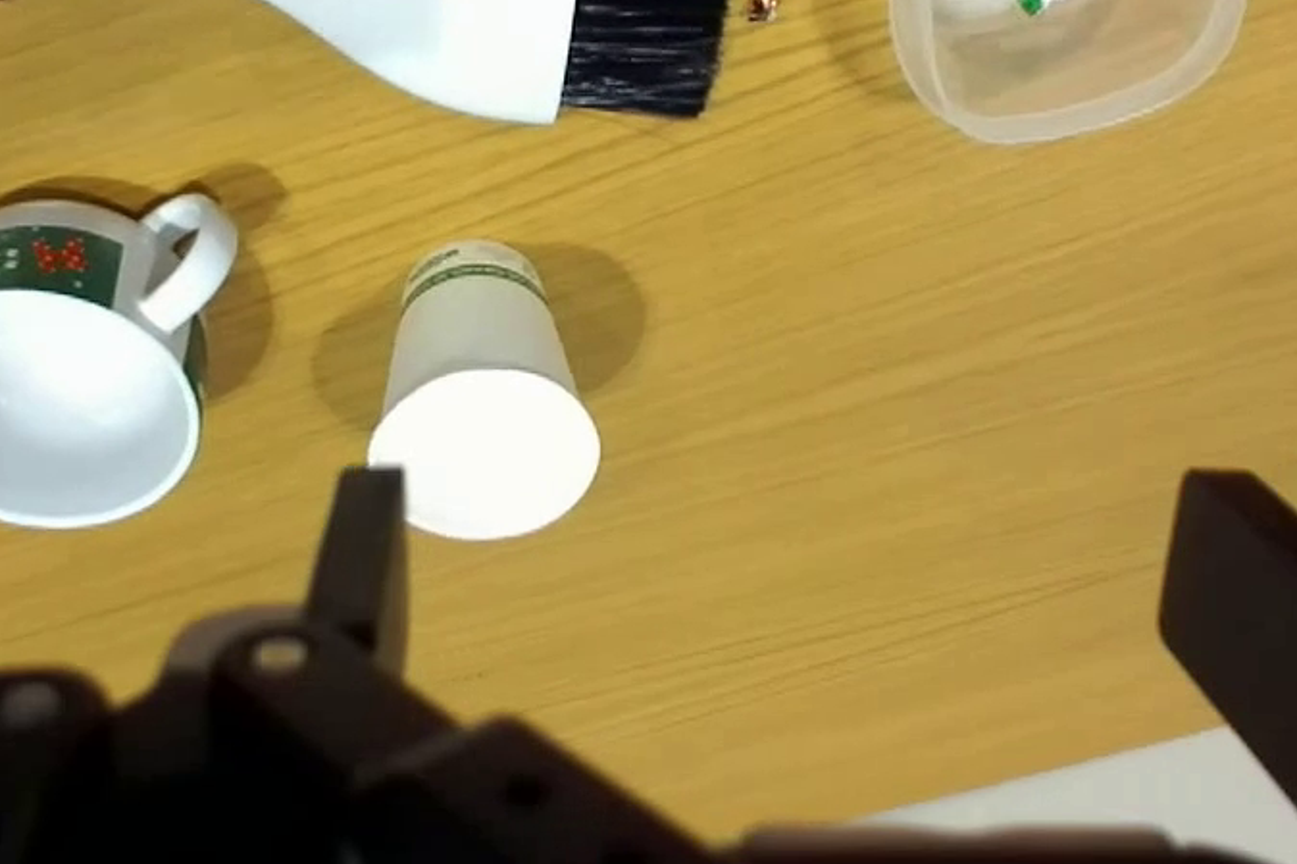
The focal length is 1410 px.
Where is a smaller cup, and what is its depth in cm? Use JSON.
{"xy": [485, 432], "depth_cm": 53.8}
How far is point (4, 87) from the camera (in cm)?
55.3
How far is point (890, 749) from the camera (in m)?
0.881
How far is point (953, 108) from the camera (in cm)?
51.2
